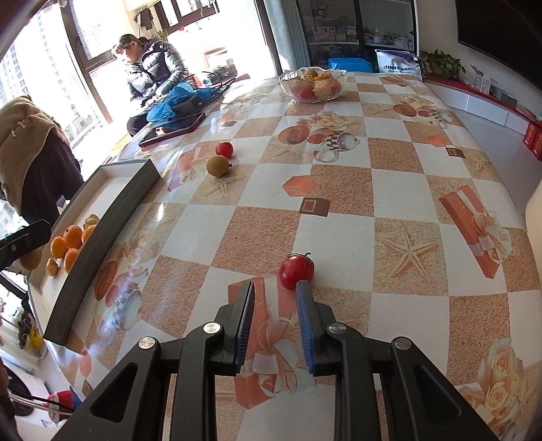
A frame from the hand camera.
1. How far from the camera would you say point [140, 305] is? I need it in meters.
The camera is 0.160 m from point [140, 305].
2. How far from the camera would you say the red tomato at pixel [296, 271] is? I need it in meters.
The camera is 0.133 m from the red tomato at pixel [296, 271].
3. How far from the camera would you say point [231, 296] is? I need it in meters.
The camera is 0.151 m from point [231, 296].
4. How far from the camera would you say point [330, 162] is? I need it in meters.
The camera is 0.221 m from point [330, 162].
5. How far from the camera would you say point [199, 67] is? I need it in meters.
The camera is 1.332 m from point [199, 67].
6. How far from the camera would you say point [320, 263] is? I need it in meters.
The camera is 0.153 m from point [320, 263].
